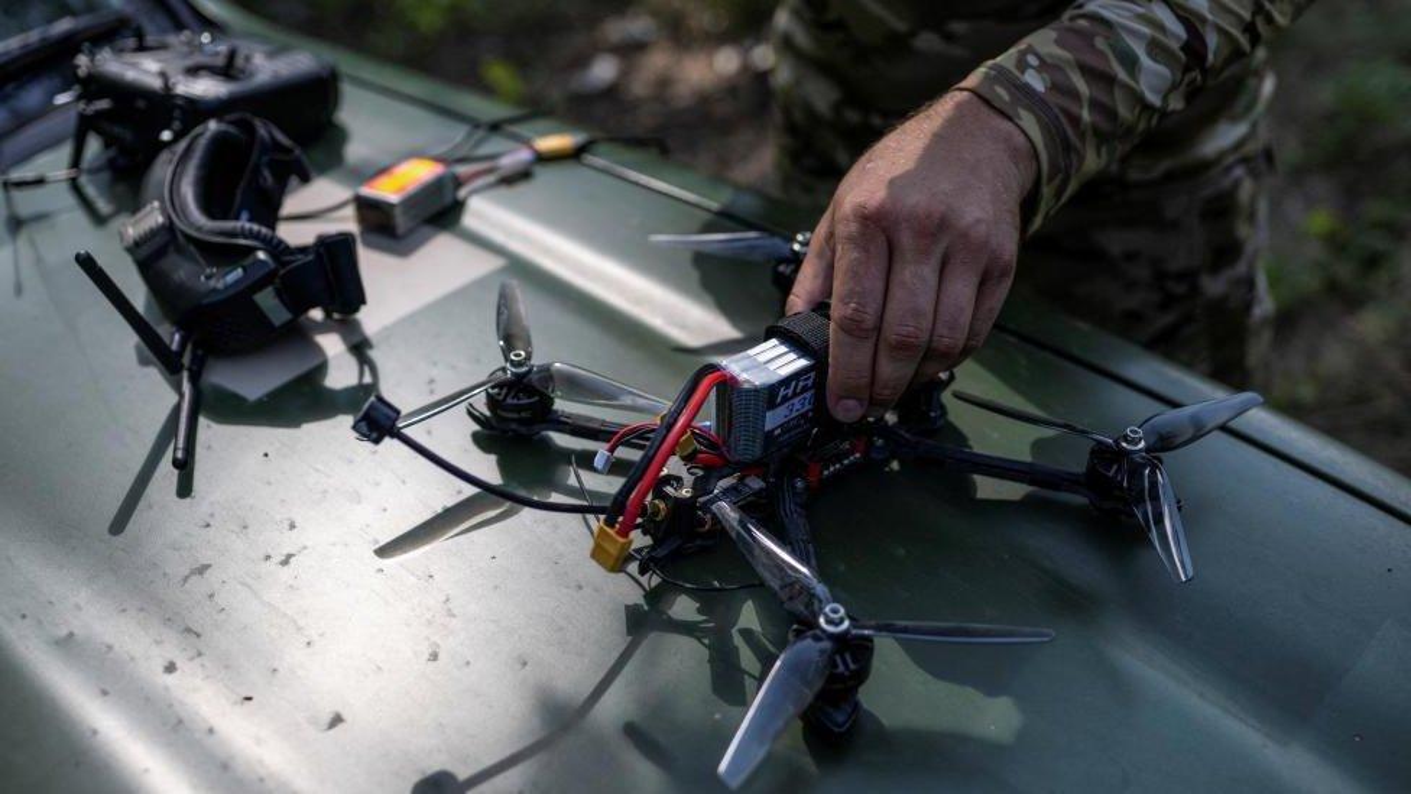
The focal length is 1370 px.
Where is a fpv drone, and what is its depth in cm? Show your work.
Pixel: (779, 477)
Edges: (353, 427), (1184, 543)
Apparent size = √((1184 - 353)² + (543 - 427)²) = 839 px
Actual size ≈ 42.7 cm
Distance from the camera = focal length × actual size / apparent size = 1370 × 42.7 / 839 = 69.7 cm
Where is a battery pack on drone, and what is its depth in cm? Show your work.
Pixel: (774, 388)
Edges: (735, 459), (821, 307)
Apparent size = √((821 - 735)² + (459 - 307)²) = 175 px
Actual size ≈ 8.7 cm
Distance from the camera = focal length × actual size / apparent size = 1370 × 8.7 / 175 = 68.1 cm
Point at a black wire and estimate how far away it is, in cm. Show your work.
Pixel: (490, 485)
Edges: (389, 434), (600, 514)
Apparent size = √((600 - 389)² + (514 - 434)²) = 226 px
Actual size ≈ 11.6 cm
Distance from the camera = focal length × actual size / apparent size = 1370 × 11.6 / 226 = 70.3 cm
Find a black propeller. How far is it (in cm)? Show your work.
Pixel: (817, 641)
Edges: (759, 687), (1051, 632)
Apparent size = √((1051 - 759)² + (687 - 632)²) = 297 px
Actual size ≈ 13.2 cm
Distance from the camera = focal length × actual size / apparent size = 1370 × 13.2 / 297 = 60.9 cm
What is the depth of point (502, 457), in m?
0.767
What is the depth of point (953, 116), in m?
0.754
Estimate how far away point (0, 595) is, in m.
0.680
